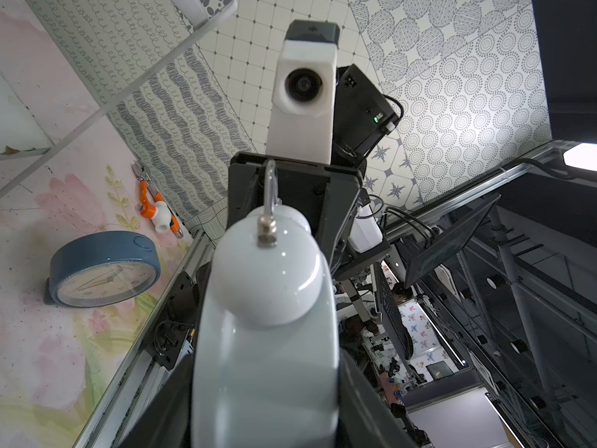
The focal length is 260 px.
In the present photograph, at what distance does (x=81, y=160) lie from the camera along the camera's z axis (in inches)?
17.21

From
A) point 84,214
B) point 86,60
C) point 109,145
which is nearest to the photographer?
point 84,214

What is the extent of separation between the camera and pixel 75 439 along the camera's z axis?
262 mm

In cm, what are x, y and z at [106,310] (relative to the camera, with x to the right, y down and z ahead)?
(-28.7, 12.2, 36.1)

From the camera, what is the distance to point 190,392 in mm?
75

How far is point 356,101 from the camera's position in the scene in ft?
0.769

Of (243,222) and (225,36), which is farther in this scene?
(225,36)

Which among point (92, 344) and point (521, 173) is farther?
point (521, 173)

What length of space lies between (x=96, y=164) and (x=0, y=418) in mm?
398

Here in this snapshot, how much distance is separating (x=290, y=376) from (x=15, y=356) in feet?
1.144

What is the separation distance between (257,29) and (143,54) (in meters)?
0.287

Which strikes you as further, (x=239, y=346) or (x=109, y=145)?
(x=109, y=145)

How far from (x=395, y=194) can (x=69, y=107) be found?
807 millimetres

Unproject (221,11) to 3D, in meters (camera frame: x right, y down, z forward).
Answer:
(-0.056, -0.142, 0.180)

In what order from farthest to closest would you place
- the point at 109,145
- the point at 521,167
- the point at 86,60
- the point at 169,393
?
the point at 521,167 > the point at 86,60 > the point at 109,145 > the point at 169,393

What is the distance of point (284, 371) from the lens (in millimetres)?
76

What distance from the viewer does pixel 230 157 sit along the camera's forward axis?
2.308 feet

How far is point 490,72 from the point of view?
2.265 feet

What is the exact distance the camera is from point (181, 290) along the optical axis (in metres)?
0.491

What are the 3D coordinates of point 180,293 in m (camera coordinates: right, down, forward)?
(-0.226, 0.123, 0.477)

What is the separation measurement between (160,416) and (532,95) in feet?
3.137

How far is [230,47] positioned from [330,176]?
590mm

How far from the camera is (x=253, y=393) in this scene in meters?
0.073
